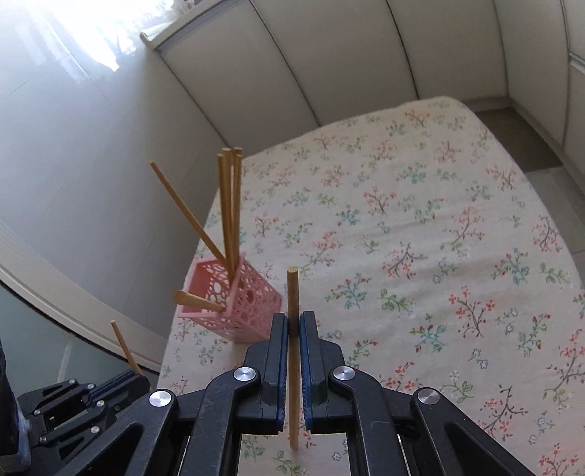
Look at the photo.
| which farther the surface at x=432, y=139 vs the surface at x=224, y=40 | surface at x=224, y=40 |
| line length the surface at x=110, y=229 to the surface at x=462, y=276 (millimeters) | 692 |
| 3D distance between the surface at x=224, y=40 and the surface at x=432, y=139 (millimeters) | 748 |
| 3D distance between the surface at x=274, y=89 and the surface at x=344, y=50 (millimeters) | 282 |
| distance from camera to the surface at x=406, y=62 (millimeters) | 697 |
| camera depth of the surface at x=344, y=50 (millimeters) | 701 |
